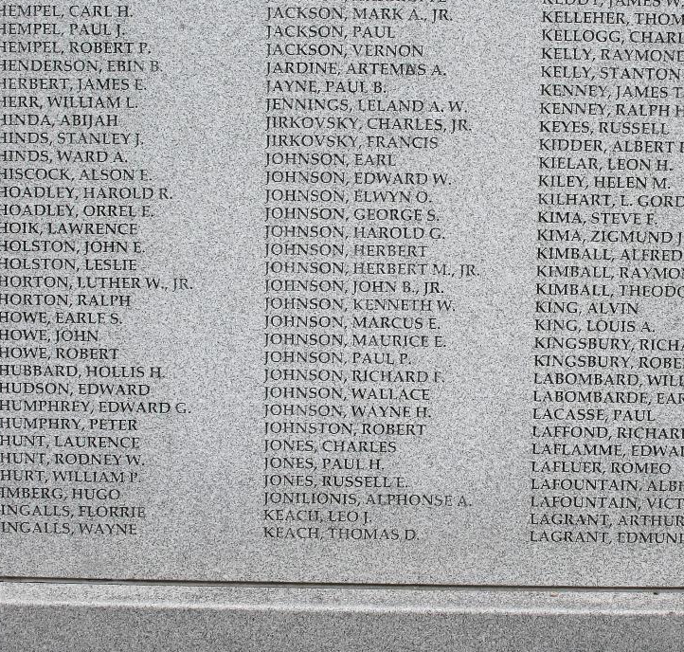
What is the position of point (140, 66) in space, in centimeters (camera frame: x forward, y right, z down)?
(427, -100, -128)

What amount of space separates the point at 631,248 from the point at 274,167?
71.6 inches

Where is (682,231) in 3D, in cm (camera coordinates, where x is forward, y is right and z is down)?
(428, 168, -47)

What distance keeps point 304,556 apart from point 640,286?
2170 millimetres

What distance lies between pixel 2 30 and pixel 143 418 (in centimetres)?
206

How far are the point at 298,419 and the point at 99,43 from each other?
212 centimetres

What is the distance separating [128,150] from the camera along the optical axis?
431 centimetres

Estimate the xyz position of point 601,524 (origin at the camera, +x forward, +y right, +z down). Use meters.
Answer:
(4.46, 1.31, 1.00)

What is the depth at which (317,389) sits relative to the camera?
4.43 m

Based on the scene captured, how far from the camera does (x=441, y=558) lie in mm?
4475

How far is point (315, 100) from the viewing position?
427cm

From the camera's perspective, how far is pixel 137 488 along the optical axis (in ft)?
14.7

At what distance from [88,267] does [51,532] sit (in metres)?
1.37

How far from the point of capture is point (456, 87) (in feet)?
13.9

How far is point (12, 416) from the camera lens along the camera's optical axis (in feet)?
14.7

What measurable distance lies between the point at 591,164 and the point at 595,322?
0.79 m

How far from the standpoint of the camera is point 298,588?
4.49 meters

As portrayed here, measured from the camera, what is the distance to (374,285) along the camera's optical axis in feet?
14.3
